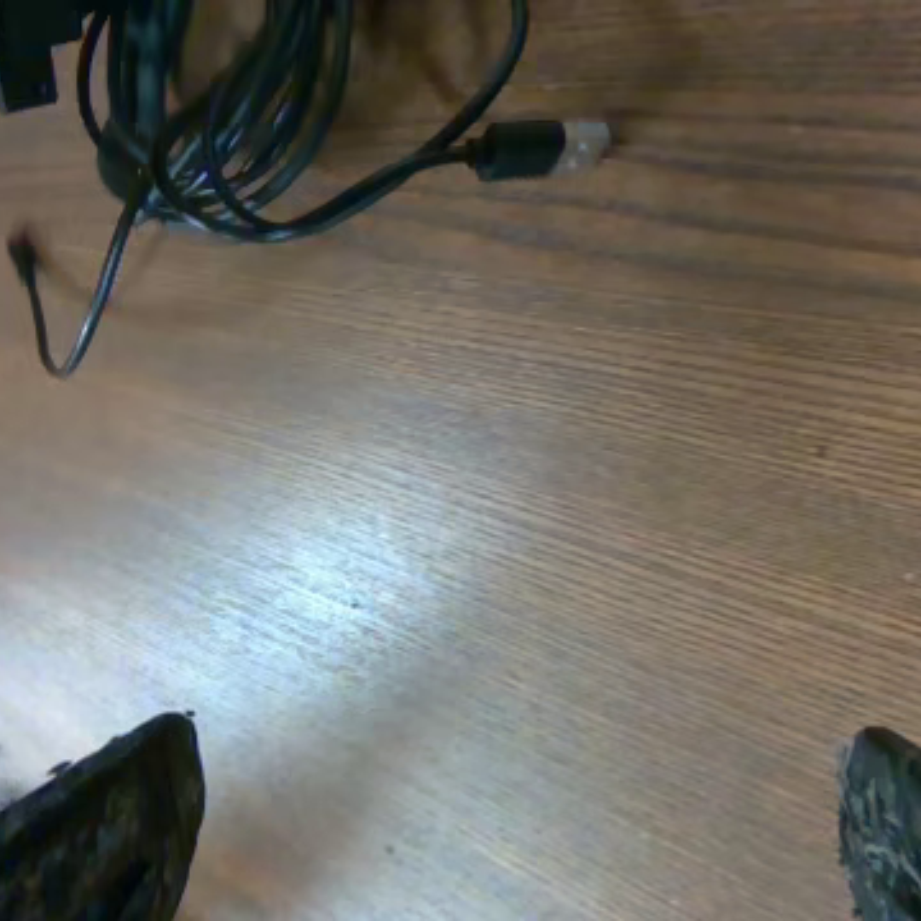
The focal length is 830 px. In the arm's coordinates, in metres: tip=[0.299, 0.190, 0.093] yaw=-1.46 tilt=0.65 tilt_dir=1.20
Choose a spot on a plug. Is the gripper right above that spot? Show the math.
Plug: at (523, 149)
Spot straight below the gripper: (797, 565)
Error right in the image ≈ -0.058 m
Error up in the image ≈ 0.089 m
Image right, in the arm's axes = (cos(yaw), sin(yaw)) = (cos(-1.46), sin(-1.46)) = (0.111, -0.994)
Image up, in the arm's axes = (-sin(yaw), cos(yaw)) = (0.994, 0.111)
Move = error right × image right + error up × image up = -0.058 × (0.111, -0.994) + 0.089 × (0.994, 0.111) = (0.082, 0.068) m
Target = tip + move = (0.299, 0.190) + (0.082, 0.068) = (0.381, 0.258) m
Distance to move = √(0.082² + 0.068²) = 0.107 m
Lined up (within 0.02 m)? 0.107 ≥ 0.02, so no
